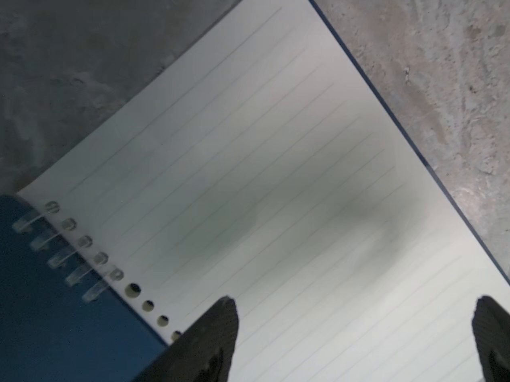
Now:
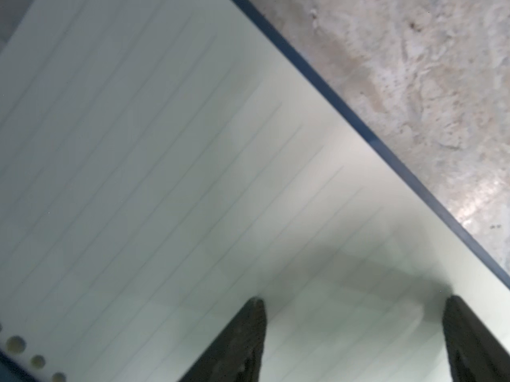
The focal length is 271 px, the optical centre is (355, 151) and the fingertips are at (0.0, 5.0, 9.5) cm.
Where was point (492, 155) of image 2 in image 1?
out of view
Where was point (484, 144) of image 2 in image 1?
[507, 173]
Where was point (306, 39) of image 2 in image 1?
[399, 87]
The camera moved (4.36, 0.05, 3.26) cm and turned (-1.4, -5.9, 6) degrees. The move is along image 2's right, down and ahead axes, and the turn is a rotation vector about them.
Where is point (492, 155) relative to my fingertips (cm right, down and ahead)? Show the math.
In image 1: out of view, so can't triangulate
Depth by eye ≈ 8.7 cm
Right of the camera = (x - centre x) · depth / focal length = (492 - 355) · 8.7 / 271 = 4.4 cm
Down from the camera = (y - centre y) · depth / focal length = (155 - 151) · 8.7 / 271 = 0.1 cm
Offset = (right, down, depth) - fingertips = (4.4, 0.1, 8.7) - (0.0, 5.0, 9.5) = (4.4, -4.9, -0.8) cm
Is that point where the fingertips would close? no
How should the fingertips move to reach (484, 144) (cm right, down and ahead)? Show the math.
In image 1: (507, 173)
Lens distortion: small
Without the rotation = (507, 173) rotated by (1.4, 5.9, -6) degrees = (547, 149)
Disparity in x = 547 - 484 = 63 px
Pixels from centre = 547 - 355 = 192 px
Depth = (focal length · move right - pixels from centre · move ahead) / disparity = (271 · 4.36 - 192 · 3.26) / 63 = (1181.56 - 625.92) / 63 = 555.64 / 63 = 8.8 cm
Right of the camera = (x - centre x) · depth / focal length = (484 - 355) · 8.8 / 271 = 4.2 cm
Down from the camera = (y - centre y) · depth / focal length = (144 - 151) · 8.8 / 271 = -0.2 cm
Offset = (right, down, depth) - fingertips = (4.2, -0.2, 8.8) - (0.0, 5.0, 9.5) = (4.2, -5.2, -0.7) cm
Is that point where the fingertips would close? no
